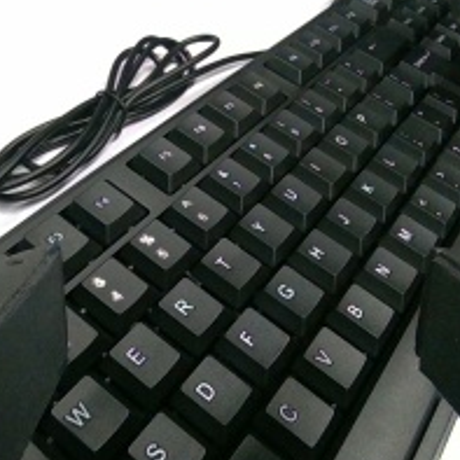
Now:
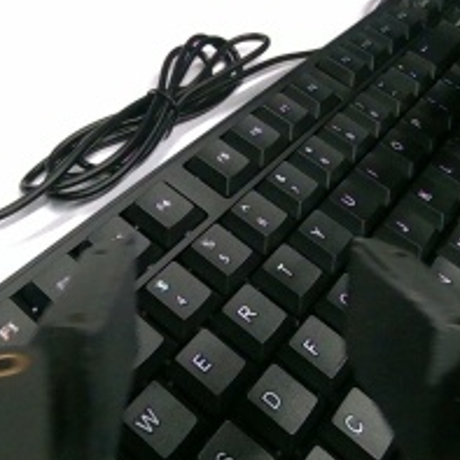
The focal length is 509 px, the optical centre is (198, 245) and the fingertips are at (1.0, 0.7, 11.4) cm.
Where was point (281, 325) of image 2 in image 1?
[218, 318]
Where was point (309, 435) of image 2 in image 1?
[242, 425]
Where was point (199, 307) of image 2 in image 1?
[135, 301]
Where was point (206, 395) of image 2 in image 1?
[139, 389]
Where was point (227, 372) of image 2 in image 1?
[161, 365]
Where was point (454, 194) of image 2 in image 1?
[396, 187]
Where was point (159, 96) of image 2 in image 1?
[108, 98]
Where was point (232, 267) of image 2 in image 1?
[170, 262]
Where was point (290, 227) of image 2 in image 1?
[231, 222]
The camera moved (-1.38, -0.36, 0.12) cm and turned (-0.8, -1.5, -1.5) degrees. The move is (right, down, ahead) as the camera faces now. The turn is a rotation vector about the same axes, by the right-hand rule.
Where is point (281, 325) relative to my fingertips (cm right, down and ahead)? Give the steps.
Same point in image 1: (218, 318)
Lens distortion: small
Corrected for the turn = (218, 318) rotated by (0.8, 1.5, 1.5) degrees = (229, 312)
Disparity in x = 229 - 281 = -52 px
Pixels from centre = 229 - 198 = 31 px
Depth = (focal length * move right - pixels from centre * move ahead) / disparity = (509 * (-1.38) - 31 * 0.12) / (-52) = (-702.42 - 3.72) / (-52) = -706.14 / (-52) = 13.6 cm
Right of the camera = (x - centre x) * depth / focal length = (281 - 198) * 13.6 / 509 = 2.2 cm
Down from the camera = (y - centre y) * depth / focal length = (325 - 245) * 13.6 / 509 = 2.1 cm
Offset = (right, down, depth) - fingertips = (2.2, 2.1, 13.6) - (1.0, 0.7, 11.4) = (1.2, 1.4, 2.2) cm
Between the fingers? no
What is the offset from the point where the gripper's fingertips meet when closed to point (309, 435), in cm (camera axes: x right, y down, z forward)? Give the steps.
Same point in image 1: (242, 425)
Lens distortion: small
Corrected for the turn = (242, 425) rotated by (0.8, 1.5, 1.5) degrees = (251, 419)
Disparity in x = 251 - 309 = -58 px
Pixels from centre = 251 - 198 = 53 px
Depth = (focal length * move right - pixels from centre * move ahead) / disparity = (509 * (-1.38) - 53 * 0.12) / (-58) = (-702.42 - 6.36) / (-58) = -708.78 / (-58) = 12.2 cm
Right of the camera = (x - centre x) * depth / focal length = (309 - 198) * 12.2 / 509 = 2.7 cm
Down from the camera = (y - centre y) * depth / focal length = (435 - 245) * 12.2 / 509 = 4.6 cm
Offset = (right, down, depth) - fingertips = (2.7, 4.6, 12.2) - (1.0, 0.7, 11.4) = (1.7, 3.9, 0.8) cm
Between the fingers? no
